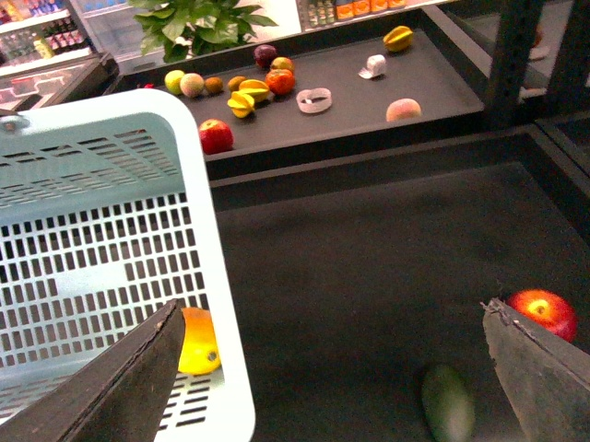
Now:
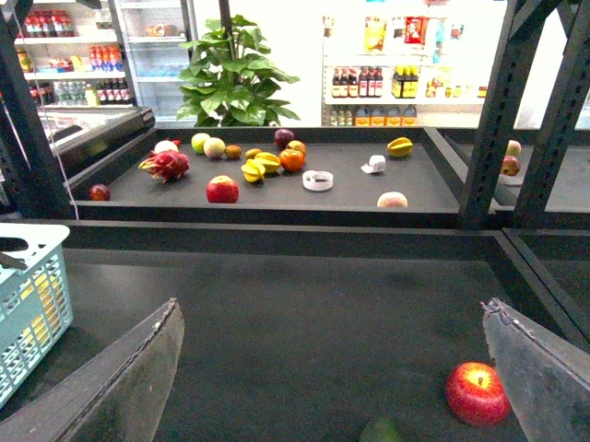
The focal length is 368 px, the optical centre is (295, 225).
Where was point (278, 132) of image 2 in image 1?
[258, 49]
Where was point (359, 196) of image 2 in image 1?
[364, 111]
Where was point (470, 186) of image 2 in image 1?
[497, 79]
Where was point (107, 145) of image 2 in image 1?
hidden
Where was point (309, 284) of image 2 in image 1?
[331, 226]
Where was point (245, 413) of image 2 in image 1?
[298, 382]
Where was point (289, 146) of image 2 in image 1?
[273, 66]
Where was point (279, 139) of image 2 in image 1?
[261, 58]
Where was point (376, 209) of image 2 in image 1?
[387, 125]
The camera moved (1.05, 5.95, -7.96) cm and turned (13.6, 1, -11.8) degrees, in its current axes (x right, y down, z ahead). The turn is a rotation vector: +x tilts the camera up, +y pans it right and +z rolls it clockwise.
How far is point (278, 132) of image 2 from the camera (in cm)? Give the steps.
Same point in image 1: (258, 49)
Lens distortion: small
Without the rotation = (258, 49) rotated by (-13.6, -1, 11.8) degrees = (280, 142)
Shift in y = 142 - 132 = 10 px
Pixels from centre = 142 - 225 = -83 px
Depth = (focal length · move down - pixels from centre · move ahead) / shift = (368 · 5.95 - (-83) · (-7.96)) / 10 = (2189.6 - 660.68) / 10 = 1528.92 / 10 = 152.9 cm
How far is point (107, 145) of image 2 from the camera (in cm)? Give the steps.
Same point in image 1: hidden, so can't triangulate
Estimated depth ≈ 130.6 cm
